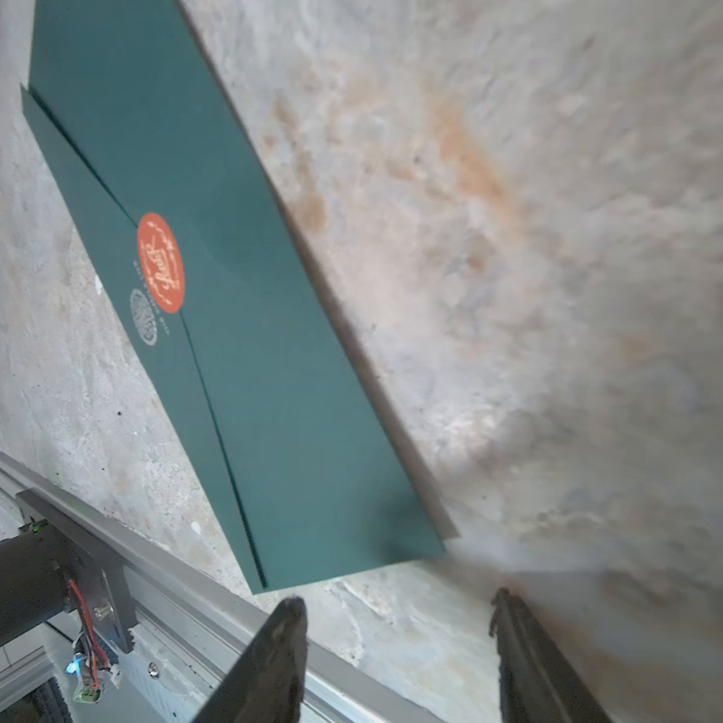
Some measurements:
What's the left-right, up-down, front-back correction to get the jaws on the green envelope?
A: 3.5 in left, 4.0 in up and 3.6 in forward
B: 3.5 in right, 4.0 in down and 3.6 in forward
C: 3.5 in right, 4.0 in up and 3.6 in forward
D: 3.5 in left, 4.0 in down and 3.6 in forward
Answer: A: 3.5 in left, 4.0 in up and 3.6 in forward
